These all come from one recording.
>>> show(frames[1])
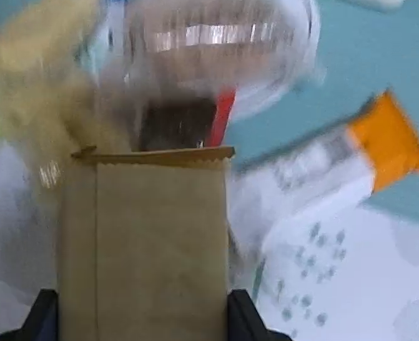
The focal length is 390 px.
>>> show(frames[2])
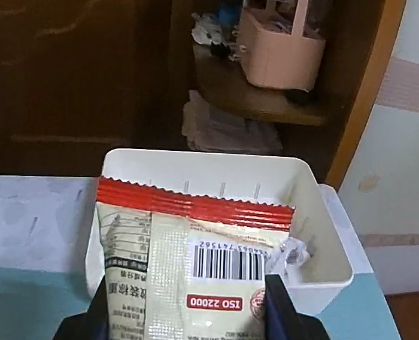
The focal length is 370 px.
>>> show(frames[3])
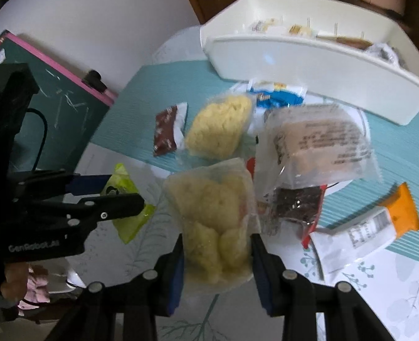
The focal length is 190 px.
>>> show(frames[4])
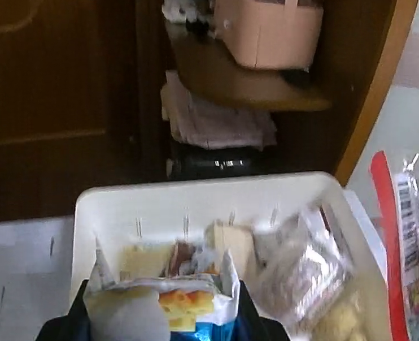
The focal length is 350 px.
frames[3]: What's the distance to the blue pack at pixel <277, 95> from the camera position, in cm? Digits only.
20.4

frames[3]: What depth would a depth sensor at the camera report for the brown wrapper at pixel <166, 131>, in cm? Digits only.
24.8

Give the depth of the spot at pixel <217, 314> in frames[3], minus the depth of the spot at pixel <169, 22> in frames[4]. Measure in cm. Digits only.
-72.3

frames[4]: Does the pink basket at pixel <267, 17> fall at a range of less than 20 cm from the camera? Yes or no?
No

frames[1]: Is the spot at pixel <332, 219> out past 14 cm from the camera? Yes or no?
Yes

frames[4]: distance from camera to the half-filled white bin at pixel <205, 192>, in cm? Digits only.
40.6

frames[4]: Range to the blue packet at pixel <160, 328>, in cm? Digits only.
9.0

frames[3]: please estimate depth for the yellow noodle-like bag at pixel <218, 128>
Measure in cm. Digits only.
18.5

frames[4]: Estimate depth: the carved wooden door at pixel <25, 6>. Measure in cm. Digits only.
89.8

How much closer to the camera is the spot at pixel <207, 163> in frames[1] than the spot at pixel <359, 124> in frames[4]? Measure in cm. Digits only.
48.2

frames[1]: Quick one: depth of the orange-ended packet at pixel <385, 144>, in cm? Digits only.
19.6

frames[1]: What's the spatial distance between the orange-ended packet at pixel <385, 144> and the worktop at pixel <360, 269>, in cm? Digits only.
6.8

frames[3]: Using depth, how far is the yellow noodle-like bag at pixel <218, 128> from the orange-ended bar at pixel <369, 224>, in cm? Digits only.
17.0

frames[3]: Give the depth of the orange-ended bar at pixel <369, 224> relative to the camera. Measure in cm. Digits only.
11.5

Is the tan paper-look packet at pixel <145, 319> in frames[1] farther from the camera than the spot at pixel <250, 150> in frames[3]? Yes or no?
No

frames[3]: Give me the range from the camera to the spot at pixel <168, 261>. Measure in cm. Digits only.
8.3

